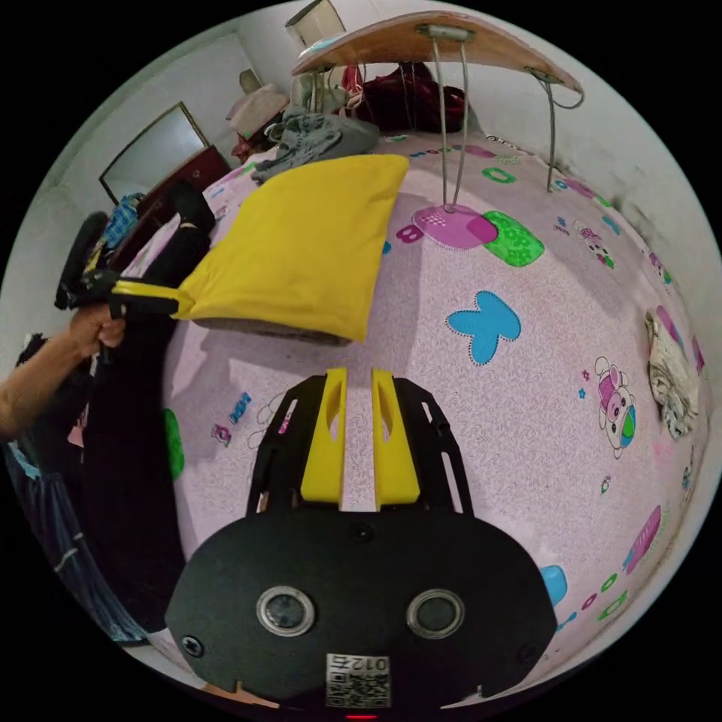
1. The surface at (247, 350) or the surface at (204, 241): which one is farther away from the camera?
The surface at (204, 241)
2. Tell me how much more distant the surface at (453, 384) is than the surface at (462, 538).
0.122 metres
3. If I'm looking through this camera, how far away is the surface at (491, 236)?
0.198 metres
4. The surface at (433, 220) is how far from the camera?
0.217 metres
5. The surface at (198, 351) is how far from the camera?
0.227 metres
